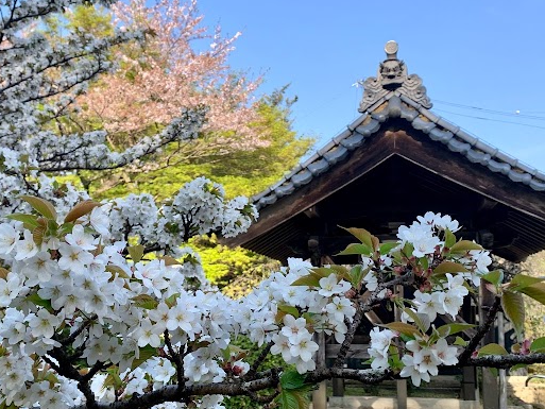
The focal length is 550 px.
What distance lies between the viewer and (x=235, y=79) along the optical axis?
16.4m

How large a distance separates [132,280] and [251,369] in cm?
55

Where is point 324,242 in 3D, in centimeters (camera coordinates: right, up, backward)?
(62, -47, -676)

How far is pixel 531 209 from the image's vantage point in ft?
18.4

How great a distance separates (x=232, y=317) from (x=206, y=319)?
70 mm

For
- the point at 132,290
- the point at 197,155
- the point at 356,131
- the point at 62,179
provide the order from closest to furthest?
1. the point at 132,290
2. the point at 62,179
3. the point at 356,131
4. the point at 197,155

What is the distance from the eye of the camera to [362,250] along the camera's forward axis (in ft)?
4.79

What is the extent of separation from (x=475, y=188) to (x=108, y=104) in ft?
31.7

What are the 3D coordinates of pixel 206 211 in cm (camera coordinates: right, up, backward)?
(-44, -5, -363)

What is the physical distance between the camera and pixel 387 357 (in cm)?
135

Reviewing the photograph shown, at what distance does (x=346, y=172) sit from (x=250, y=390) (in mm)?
4794

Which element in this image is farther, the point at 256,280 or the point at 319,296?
the point at 256,280

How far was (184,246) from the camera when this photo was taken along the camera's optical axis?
3.64 meters

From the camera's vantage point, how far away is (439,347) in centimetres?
126

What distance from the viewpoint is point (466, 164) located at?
5776mm

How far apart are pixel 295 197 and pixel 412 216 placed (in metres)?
1.63

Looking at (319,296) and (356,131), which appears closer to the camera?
(319,296)

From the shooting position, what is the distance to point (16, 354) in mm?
1220

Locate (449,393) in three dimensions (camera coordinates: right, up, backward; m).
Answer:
(2.92, -3.14, -9.27)

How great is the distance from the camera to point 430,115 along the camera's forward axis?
591 centimetres

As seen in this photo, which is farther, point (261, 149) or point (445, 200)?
point (261, 149)

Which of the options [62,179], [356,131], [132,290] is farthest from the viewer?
[356,131]

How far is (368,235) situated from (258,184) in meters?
12.1
